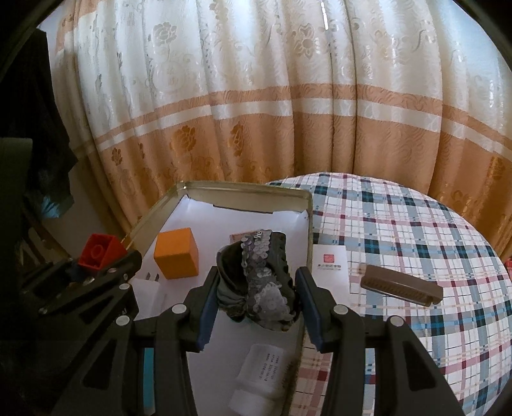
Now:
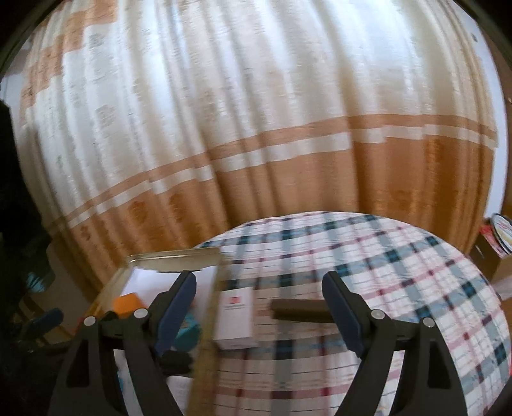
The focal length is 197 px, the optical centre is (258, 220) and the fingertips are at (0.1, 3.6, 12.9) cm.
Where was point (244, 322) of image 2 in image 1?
[342, 288]
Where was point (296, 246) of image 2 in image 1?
[377, 212]
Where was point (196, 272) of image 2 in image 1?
[267, 215]
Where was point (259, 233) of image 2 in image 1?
[337, 187]
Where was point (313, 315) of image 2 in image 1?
[409, 293]
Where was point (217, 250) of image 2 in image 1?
[306, 195]
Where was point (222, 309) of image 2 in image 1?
[315, 268]
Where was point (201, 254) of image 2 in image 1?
[277, 194]
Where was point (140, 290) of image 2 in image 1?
[190, 225]
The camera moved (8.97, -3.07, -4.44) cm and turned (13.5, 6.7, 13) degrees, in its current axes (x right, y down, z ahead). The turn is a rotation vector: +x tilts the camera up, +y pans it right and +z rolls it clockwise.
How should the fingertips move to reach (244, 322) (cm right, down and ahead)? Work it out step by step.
Match in image 1: (342, 288)
Lens distortion: too large to triangulate
Depth ~ 19.5 cm
Right of the camera ~ -1.6 cm
Down from the camera ~ 11.2 cm
Offset = (right, down, depth) - fingertips = (-1.6, 11.2, 19.5) - (0.1, 3.6, 12.9) = (-1.7, 7.6, 6.6) cm
Would the fingertips close on that exact spot? no
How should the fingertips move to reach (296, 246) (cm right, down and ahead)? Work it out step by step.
Match in image 1: (377, 212)
Lens distortion: too large to triangulate
Depth ~ 33.0 cm
Right of the camera = (x - centre x) * depth / focal length = (296 - 258) * 33.0 / 197 = 6.4 cm
Down from the camera = (y - centre y) * depth / focal length = (246 - 220) * 33.0 / 197 = 4.4 cm
Offset = (right, down, depth) - fingertips = (6.4, 4.4, 33.0) - (0.1, 3.6, 12.9) = (6.3, 0.8, 20.1) cm
Would the fingertips close on that exact spot? no
